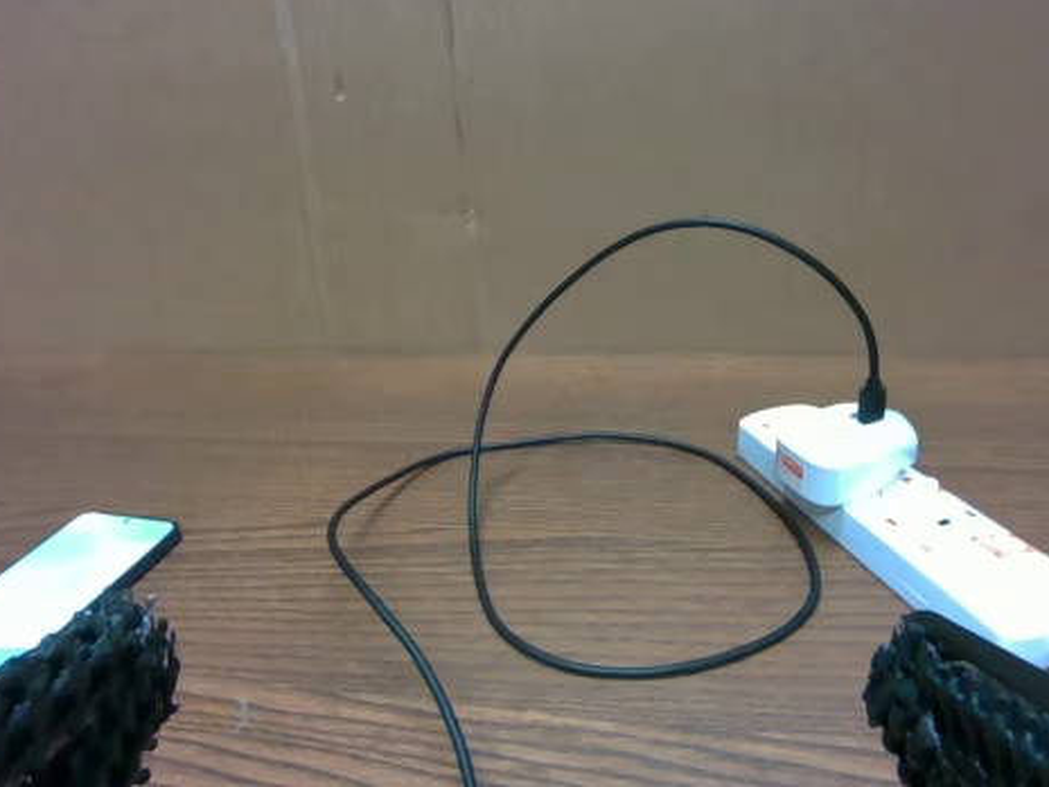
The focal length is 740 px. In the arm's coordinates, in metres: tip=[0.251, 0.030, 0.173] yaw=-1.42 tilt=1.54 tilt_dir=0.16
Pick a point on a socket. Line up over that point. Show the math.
Socket: pixel (941, 528)
Going straight down, the gripper lands: below the picture
Gap right in the picture ≈ 0.185 m
Gap up in the picture ≈ 0.218 m
Picture right, in the arm's axes = (cos(yaw), sin(yaw)) = (cos(-1.42), sin(-1.42)) = (0.150, -0.989)
Picture up, in the arm's axes = (-sin(yaw), cos(yaw)) = (0.989, 0.150)
Move = gap right × picture right + gap up × picture up = 0.185 × (0.150, -0.989) + 0.218 × (0.989, 0.150) = (0.243, -0.150) m
Target = tip + move = (0.251, 0.030) + (0.243, -0.150) = (0.494, -0.120) m
Length of the move = √(0.243² + (-0.150)²) = 0.286 m
Lined up to begin with (within 0.02 m)? 0.286 ≥ 0.02, so no
